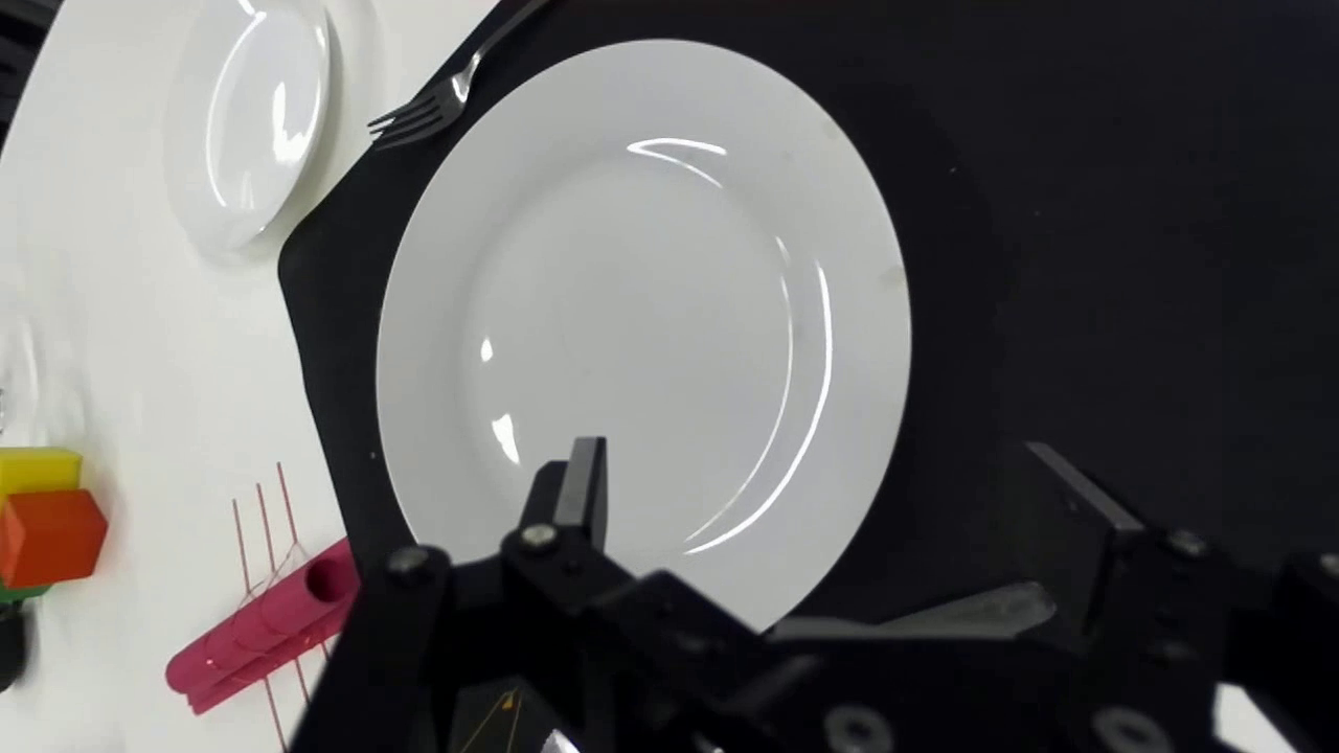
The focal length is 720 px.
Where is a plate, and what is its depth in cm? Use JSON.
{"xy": [649, 314], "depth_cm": 28.7}
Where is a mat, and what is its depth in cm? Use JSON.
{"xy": [342, 266], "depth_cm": 40.5}
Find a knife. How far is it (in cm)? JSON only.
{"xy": [972, 615], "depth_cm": 22.5}
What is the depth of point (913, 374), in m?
0.24
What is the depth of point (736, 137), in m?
0.27
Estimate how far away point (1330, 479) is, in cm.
18.6
